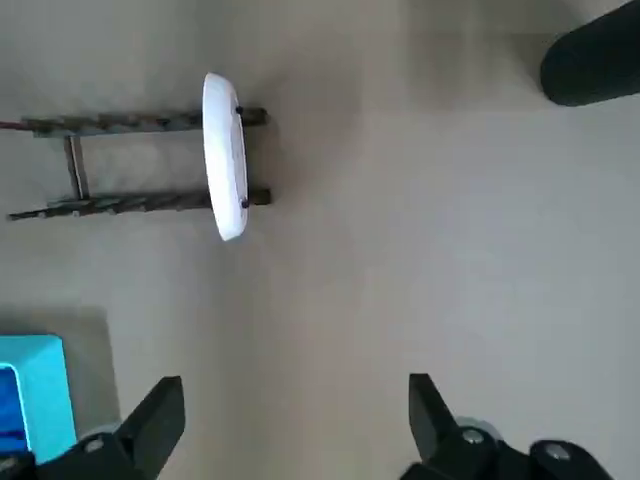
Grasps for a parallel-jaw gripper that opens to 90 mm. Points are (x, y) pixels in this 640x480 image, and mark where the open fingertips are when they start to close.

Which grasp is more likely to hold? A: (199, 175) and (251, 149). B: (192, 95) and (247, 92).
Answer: A

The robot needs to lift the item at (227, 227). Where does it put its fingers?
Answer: [[203, 162], [246, 161]]

